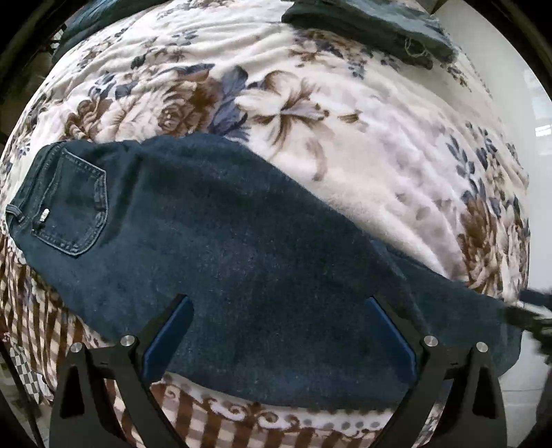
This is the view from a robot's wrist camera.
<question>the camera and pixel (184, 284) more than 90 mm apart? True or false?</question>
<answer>True.</answer>
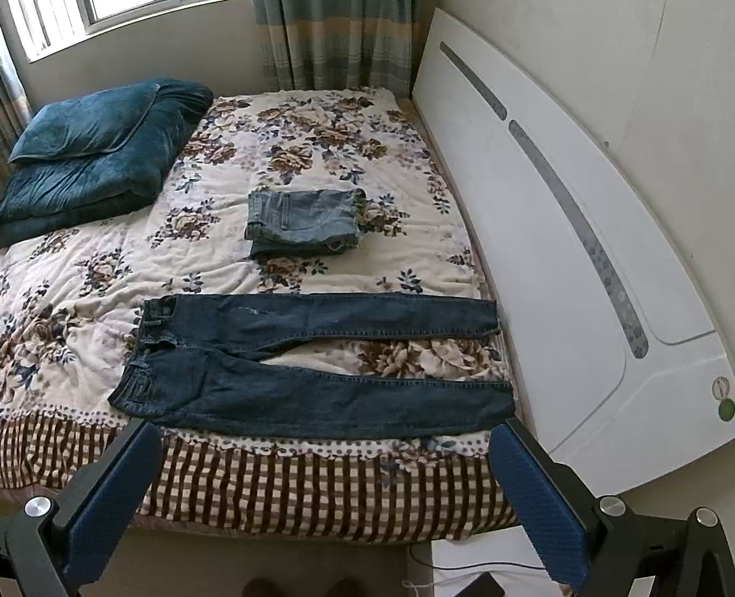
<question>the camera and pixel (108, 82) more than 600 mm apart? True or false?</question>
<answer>True.</answer>
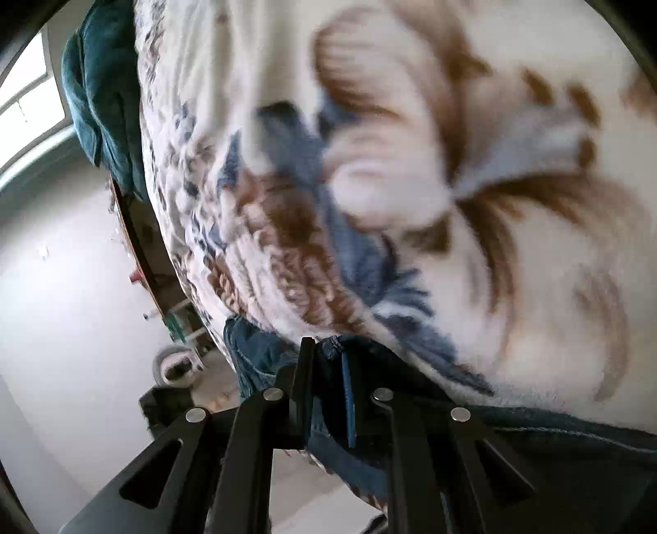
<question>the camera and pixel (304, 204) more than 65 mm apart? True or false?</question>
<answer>True.</answer>
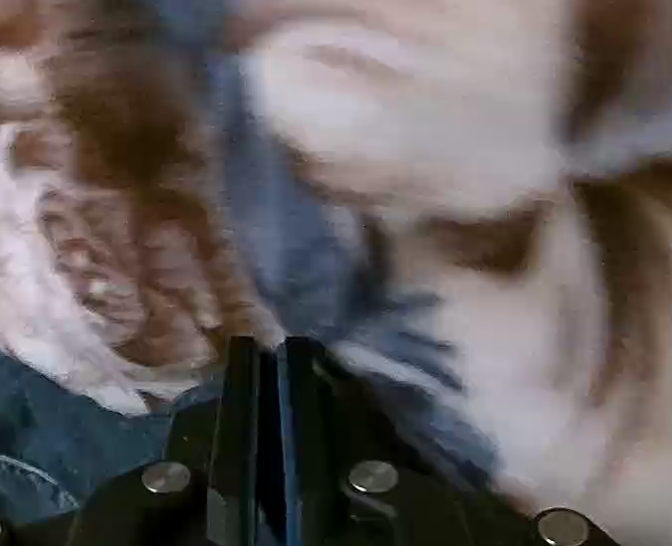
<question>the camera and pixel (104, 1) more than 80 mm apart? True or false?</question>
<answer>True.</answer>
